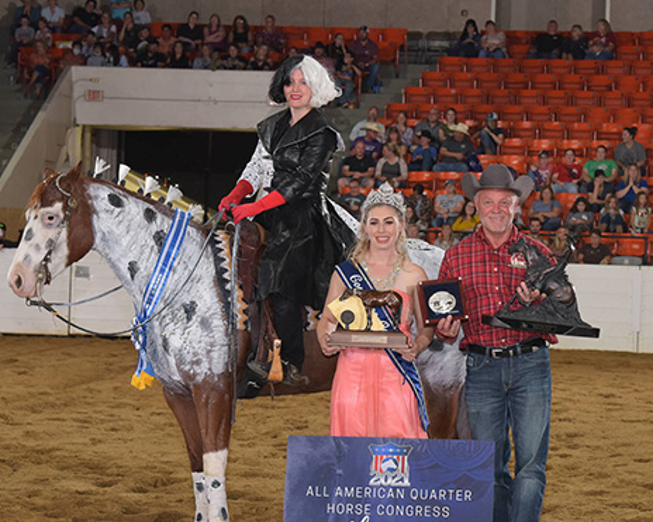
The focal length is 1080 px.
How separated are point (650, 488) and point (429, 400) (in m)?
2.23

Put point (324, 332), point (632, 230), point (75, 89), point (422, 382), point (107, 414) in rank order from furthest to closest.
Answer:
1. point (75, 89)
2. point (632, 230)
3. point (107, 414)
4. point (422, 382)
5. point (324, 332)

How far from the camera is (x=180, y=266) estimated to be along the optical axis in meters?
5.67

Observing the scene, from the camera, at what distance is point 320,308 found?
5839mm

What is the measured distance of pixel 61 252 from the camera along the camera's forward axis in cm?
558

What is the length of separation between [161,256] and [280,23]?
19.9 meters

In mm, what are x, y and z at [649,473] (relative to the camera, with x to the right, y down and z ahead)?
(2293, 1509, 7695)

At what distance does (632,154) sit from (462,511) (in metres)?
13.7

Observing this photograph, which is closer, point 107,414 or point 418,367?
point 418,367

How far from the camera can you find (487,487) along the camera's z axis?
195 inches

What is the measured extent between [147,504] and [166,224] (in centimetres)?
191

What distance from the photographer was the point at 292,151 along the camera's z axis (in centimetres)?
569

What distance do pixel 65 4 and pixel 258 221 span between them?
20419 mm

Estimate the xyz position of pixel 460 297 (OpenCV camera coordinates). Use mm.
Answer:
(592, 161, 4781)

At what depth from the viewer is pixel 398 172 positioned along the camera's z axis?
17.5 meters

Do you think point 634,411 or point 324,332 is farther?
point 634,411

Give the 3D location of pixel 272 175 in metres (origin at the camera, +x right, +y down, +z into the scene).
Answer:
(-0.30, -0.47, 5.96)

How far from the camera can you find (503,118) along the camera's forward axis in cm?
2007

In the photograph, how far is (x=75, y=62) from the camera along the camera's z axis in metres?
21.7

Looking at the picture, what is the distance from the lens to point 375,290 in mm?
4959

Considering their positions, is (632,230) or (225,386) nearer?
(225,386)

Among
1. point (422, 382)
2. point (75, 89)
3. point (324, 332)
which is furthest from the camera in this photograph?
point (75, 89)

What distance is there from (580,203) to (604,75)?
6.13 m
